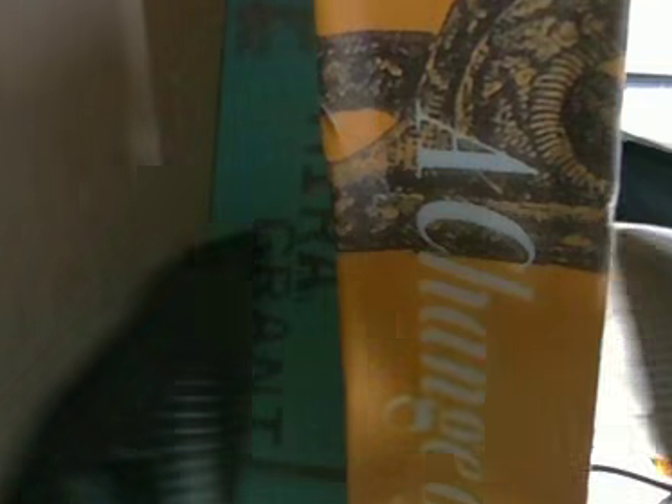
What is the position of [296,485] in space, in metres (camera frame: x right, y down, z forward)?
(-0.005, 0.033, 0.103)

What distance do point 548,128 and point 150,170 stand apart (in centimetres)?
5.0

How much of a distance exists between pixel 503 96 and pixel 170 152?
4.6 cm

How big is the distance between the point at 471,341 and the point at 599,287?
1.5 cm

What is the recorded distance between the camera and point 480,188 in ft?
0.248

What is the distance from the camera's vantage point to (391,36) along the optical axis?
0.072 meters

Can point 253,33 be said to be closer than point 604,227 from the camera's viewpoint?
No

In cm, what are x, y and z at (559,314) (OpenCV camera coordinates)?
(2.5, 0.7, 7.9)

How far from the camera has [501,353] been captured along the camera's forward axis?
81 mm

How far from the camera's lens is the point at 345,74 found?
0.245 feet

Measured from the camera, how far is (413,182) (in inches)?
3.01

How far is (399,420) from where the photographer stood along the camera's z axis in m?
0.085

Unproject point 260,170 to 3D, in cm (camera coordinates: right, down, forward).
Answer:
(-1.1, -1.2, 10.3)

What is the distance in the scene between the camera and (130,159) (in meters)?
0.090

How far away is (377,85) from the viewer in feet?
0.243

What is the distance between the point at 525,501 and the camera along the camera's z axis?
87mm

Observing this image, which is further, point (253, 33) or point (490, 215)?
point (253, 33)

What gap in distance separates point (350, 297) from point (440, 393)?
15 mm

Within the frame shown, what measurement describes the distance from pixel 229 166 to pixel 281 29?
22 mm
